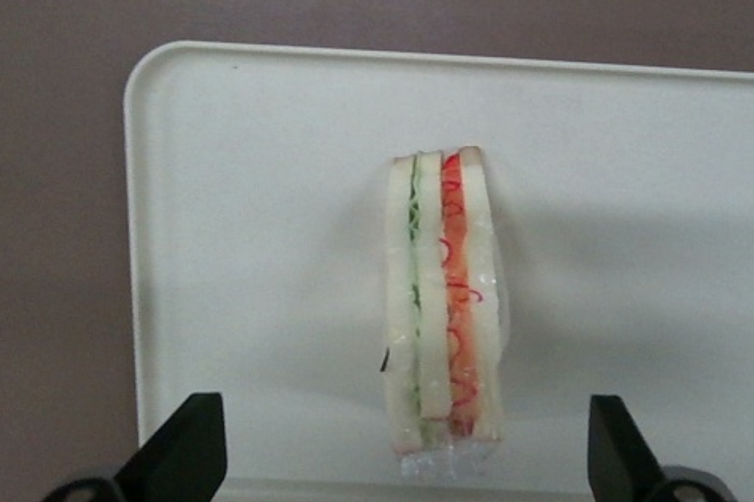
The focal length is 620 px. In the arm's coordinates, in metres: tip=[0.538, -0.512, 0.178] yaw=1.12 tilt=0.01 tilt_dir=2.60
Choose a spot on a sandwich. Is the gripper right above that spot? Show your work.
Sandwich: at (446, 301)
Where the gripper would land: (428, 283)
Gap right in the image ≈ 0.008 m
Gap up in the image ≈ -0.006 m
Image right, in the arm's axes = (cos(yaw), sin(yaw)) = (cos(1.12), sin(1.12)) = (0.436, 0.900)
Image up, in the arm's axes = (-sin(yaw), cos(yaw)) = (-0.900, 0.436)
Move = gap right · image right + gap up · image up = 0.008 · (0.436, 0.900) + (-0.006) · (-0.900, 0.436) = (0.009, 0.005) m
Target = tip + move = (0.538, -0.512) + (0.009, 0.005) = (0.547, -0.507) m
Length of the move = √(0.009² + 0.005²) = 0.010 m
Lined up (within 0.02 m)? 0.010 < 0.02, so yes
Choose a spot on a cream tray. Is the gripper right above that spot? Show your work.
Cream tray: at (248, 227)
Where the gripper would land: (428, 283)
Gap right in the image ≈ -0.100 m
Gap up in the image ≈ 0.015 m
Image right, in the arm's axes = (cos(yaw), sin(yaw)) = (cos(1.12), sin(1.12)) = (0.436, 0.900)
Image up, in the arm's axes = (-sin(yaw), cos(yaw)) = (-0.900, 0.436)
Move = gap right · image right + gap up · image up = -0.100 · (0.436, 0.900) + 0.015 · (-0.900, 0.436) = (-0.057, -0.083) m
Target = tip + move = (0.538, -0.512) + (-0.057, -0.083) = (0.481, -0.595) m
Length of the move = √((-0.057)² + (-0.083)²) = 0.101 m
Lined up (within 0.02 m)? 0.101 ≥ 0.02, so no
